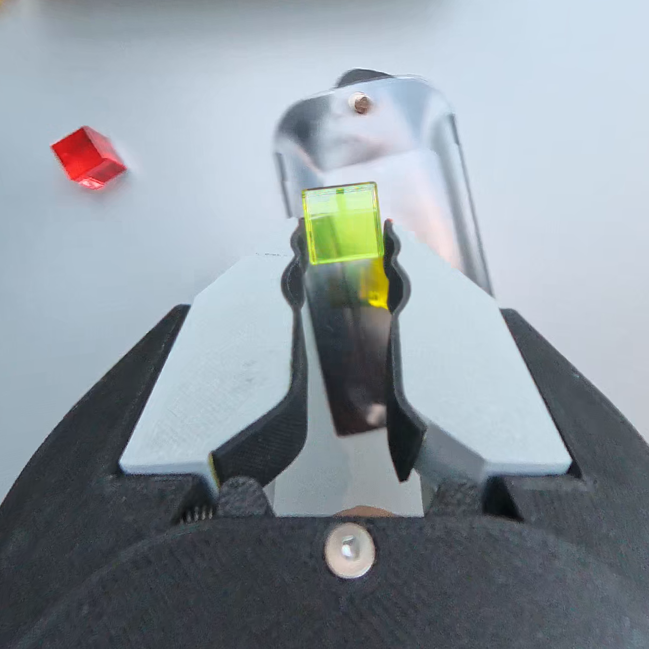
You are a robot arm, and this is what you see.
The distance from the camera to the pale table seen at [577, 143] comes out to twenty-four centimetres.
In camera coordinates, the spot at pixel [2, 38] has a depth of twenty-five centimetres.
Looking through the camera, the shiny metal scoop seen at [388, 143] is about twenty-four centimetres away.
Of the spot at pixel [184, 38] and the spot at pixel [504, 408], the camera is closer to the spot at pixel [504, 408].
Between the spot at pixel [85, 427] and the spot at pixel [572, 341], the lens is nearest to the spot at pixel [85, 427].
The distance from the camera to the spot at pixel [206, 132] is twenty-six centimetres.
Seen from the camera, the spot at pixel [457, 64] lies at a depth of twenty-four centimetres.
